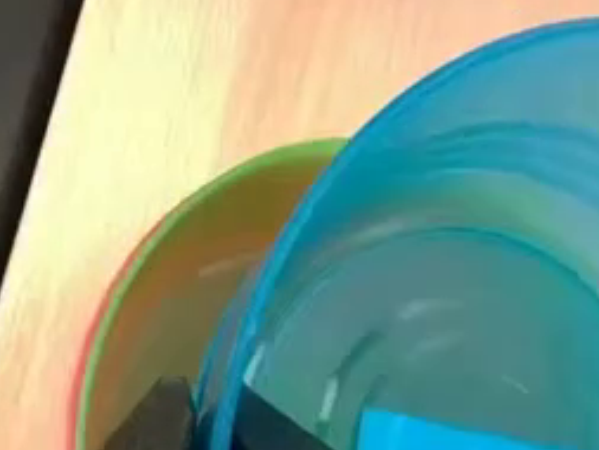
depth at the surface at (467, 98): 4.7 in
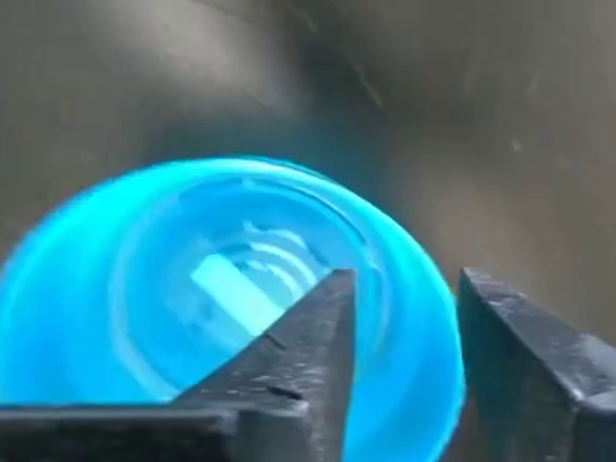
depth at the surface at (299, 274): 6.6 in
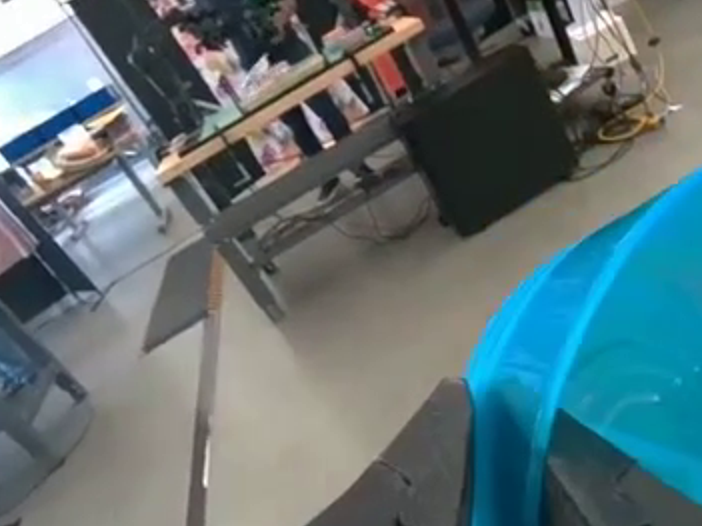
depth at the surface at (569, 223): 110.3 in
